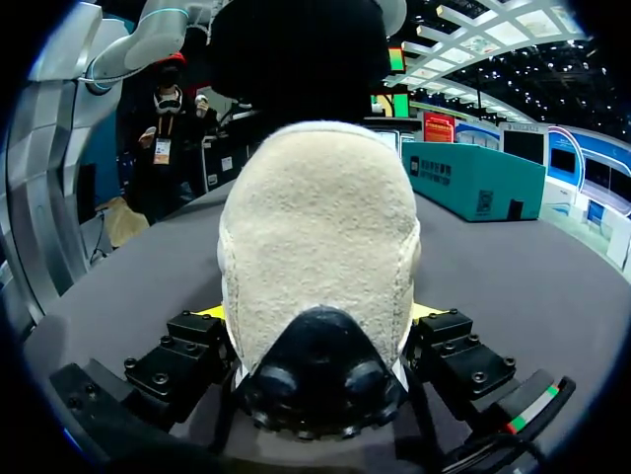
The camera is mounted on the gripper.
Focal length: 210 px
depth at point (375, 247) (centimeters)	6
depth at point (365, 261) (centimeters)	6
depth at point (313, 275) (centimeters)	6
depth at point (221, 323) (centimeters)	8
